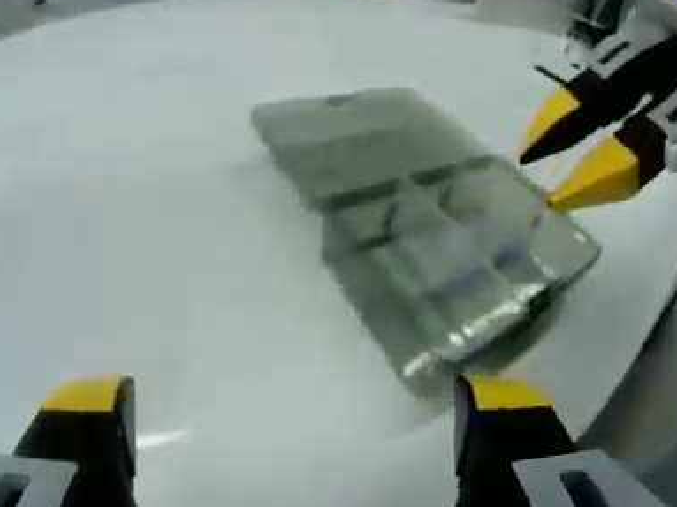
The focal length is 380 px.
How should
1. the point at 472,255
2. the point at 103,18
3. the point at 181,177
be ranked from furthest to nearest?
1. the point at 103,18
2. the point at 181,177
3. the point at 472,255

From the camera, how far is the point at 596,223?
32.0 centimetres

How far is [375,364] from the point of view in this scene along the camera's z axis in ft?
0.654

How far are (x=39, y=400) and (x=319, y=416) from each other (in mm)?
152

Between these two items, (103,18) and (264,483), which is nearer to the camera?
(264,483)

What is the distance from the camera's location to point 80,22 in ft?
2.086

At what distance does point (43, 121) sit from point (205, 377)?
0.375 m

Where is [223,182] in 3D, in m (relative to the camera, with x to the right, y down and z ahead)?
(-0.090, -0.055, 0.281)

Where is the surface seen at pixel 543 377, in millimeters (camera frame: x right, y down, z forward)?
(131, 79, 204)

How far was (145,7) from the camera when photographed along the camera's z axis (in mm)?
713

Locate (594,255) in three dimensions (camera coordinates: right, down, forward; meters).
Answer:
(0.177, 0.006, 0.215)

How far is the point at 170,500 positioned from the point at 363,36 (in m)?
0.711

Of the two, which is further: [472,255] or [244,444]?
[472,255]

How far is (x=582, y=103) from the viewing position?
158mm

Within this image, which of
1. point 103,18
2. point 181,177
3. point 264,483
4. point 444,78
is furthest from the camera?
point 103,18

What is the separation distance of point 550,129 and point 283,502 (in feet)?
0.733

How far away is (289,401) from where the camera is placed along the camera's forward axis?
0.179 m

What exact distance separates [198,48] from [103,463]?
58.3 centimetres

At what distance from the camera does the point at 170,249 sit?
0.754 ft

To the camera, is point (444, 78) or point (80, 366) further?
point (444, 78)

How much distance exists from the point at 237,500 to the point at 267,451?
29 mm

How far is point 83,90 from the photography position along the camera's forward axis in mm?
371

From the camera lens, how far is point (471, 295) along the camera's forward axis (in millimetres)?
185
